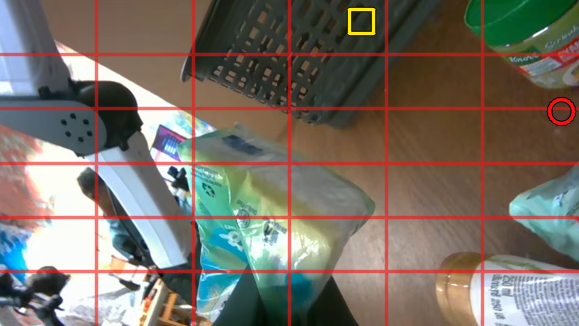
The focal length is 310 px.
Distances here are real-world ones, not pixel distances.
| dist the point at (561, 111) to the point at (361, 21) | 30.6 cm |
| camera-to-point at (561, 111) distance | 22.4 cm |
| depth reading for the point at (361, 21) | 46.0 cm |
